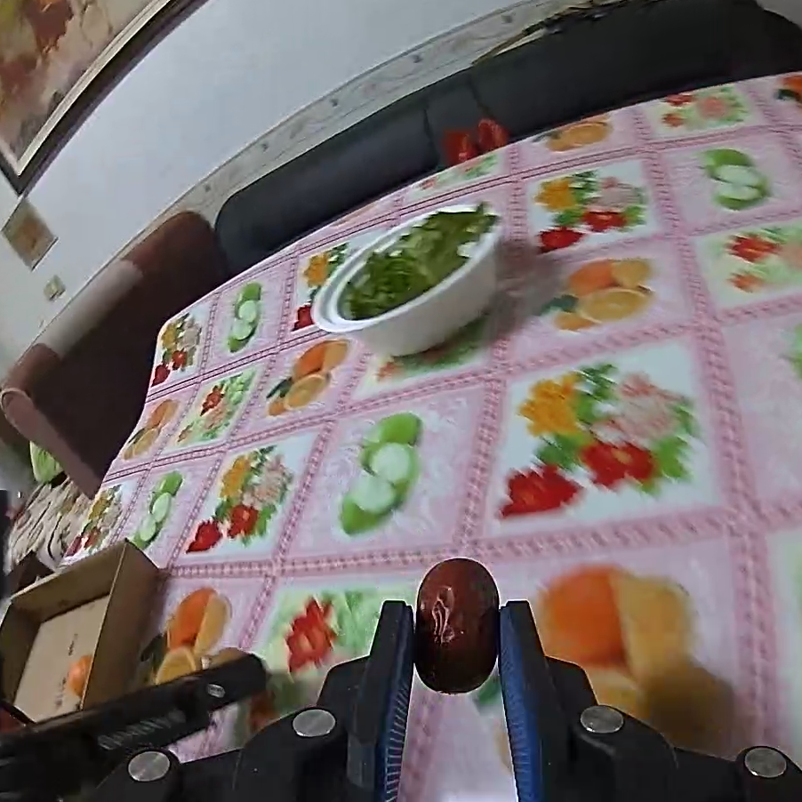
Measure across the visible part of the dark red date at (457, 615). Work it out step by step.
Real size ~ 3.0 cm
Endpoints: (457, 558), (457, 694)
Size in pixels = 694 - 558 = 136 px
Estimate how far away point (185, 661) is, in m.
0.288
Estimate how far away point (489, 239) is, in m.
0.337
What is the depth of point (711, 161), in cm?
35.6
